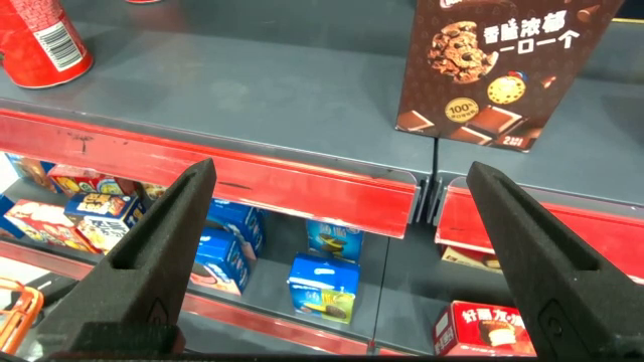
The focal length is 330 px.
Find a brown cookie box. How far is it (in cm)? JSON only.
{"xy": [499, 65], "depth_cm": 18.0}
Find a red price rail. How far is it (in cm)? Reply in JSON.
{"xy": [301, 165], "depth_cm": 22.8}
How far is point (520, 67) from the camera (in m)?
0.18
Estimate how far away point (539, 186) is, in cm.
20.2
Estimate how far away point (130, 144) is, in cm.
25.6
